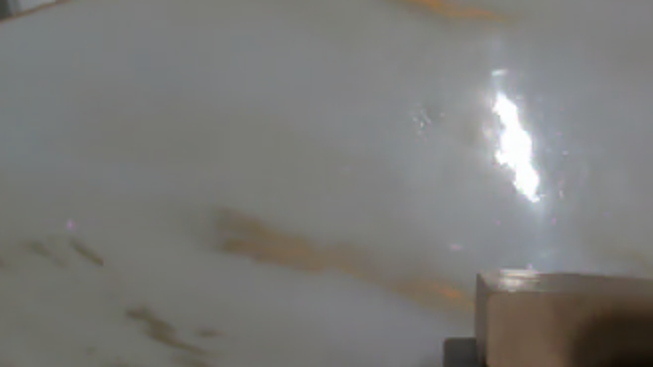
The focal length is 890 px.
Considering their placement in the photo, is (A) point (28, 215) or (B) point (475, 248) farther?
(A) point (28, 215)

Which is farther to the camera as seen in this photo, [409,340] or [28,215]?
[28,215]

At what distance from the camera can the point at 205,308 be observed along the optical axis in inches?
11.70

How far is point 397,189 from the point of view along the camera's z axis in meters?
0.284

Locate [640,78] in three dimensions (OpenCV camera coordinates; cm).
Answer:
(9.7, -3.2, 26.8)

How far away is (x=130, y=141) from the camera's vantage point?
30.8cm

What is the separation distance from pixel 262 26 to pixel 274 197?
5.7 cm

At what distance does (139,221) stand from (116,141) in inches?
1.10

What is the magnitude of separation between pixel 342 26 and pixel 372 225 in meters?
0.066

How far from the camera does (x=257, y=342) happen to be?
29.2cm

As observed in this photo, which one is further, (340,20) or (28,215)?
(28,215)

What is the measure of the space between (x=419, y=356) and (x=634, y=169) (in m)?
0.088

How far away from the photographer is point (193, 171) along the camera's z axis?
0.301 m

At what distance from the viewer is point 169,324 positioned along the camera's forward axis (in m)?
0.300

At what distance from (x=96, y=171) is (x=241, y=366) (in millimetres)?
81

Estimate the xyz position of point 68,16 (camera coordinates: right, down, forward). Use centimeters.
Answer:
(-8.7, -5.7, 31.7)

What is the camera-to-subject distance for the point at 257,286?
0.293 metres

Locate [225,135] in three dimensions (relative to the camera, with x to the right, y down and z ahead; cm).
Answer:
(-3.3, -1.6, 30.0)

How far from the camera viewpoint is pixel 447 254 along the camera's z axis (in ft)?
0.916

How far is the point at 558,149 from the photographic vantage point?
0.272m
